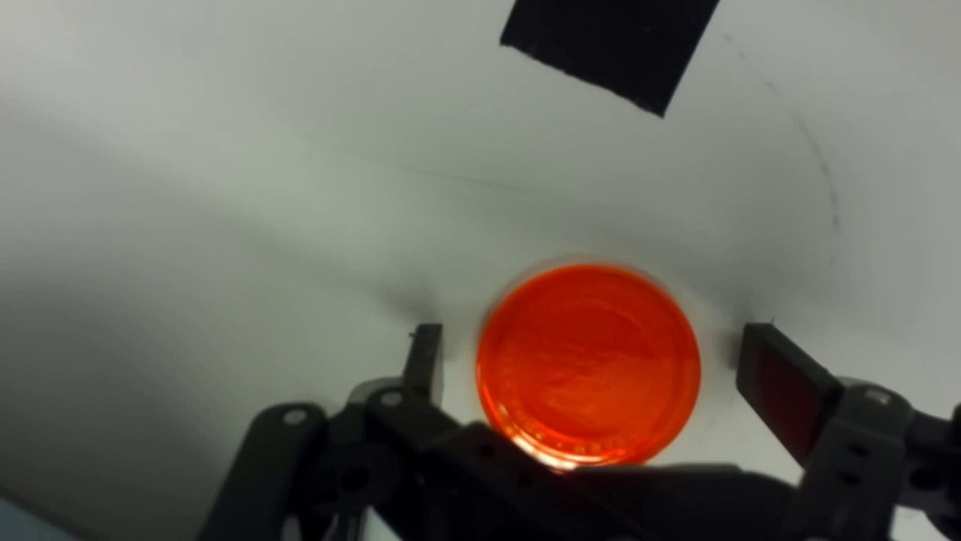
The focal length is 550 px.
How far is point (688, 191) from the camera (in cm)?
15.6
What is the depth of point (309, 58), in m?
0.15
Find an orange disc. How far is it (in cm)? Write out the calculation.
Location: (588, 359)
Edge pixels: (476, 375), (698, 355)
Size in the image = √((698 - 476)² + (375 - 355)²) = 223 px
Real size ≈ 6.6 cm
Distance = focal length × real size / size in the image = 550 × 6.6 / 223 = 16.3 cm
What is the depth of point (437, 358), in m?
0.14
